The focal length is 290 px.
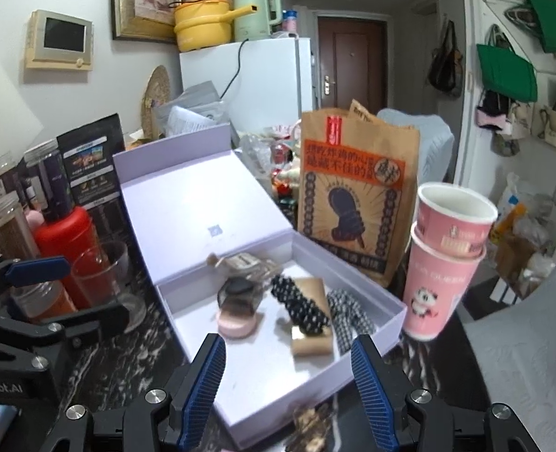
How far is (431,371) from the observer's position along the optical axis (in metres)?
0.26

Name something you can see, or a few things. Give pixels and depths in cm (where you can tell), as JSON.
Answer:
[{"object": "black-and-white dotted hair clip", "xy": [301, 306], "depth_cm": 28.9}, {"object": "open lilac box", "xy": [247, 430], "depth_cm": 19.7}, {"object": "gold block", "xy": [313, 342], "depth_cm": 28.2}, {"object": "pink round compact", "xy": [238, 325], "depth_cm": 32.1}, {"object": "brown clip", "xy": [310, 425], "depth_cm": 19.9}, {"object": "glass tumbler", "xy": [106, 279]}]

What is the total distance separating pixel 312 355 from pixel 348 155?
24.7 centimetres

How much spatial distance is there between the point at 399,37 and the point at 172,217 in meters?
3.65

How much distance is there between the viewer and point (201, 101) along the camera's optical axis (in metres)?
0.65

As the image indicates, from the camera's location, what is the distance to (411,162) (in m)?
0.30

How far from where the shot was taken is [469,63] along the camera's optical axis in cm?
132.4

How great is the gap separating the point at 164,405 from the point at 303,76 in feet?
3.67

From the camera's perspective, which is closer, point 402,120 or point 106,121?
point 106,121

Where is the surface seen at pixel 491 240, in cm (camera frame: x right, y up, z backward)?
(150.4, -5.2, -162.2)

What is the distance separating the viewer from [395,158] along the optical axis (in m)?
0.31

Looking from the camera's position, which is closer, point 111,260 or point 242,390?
point 242,390

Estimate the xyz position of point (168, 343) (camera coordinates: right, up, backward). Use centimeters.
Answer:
(-14.4, -14.8, -33.0)

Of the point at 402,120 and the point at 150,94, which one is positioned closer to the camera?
the point at 150,94

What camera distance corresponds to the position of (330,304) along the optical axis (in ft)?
1.11

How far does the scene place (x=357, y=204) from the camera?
14.52 inches

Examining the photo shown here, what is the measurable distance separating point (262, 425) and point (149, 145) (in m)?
0.45

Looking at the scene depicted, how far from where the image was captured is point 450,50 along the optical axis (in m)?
1.57
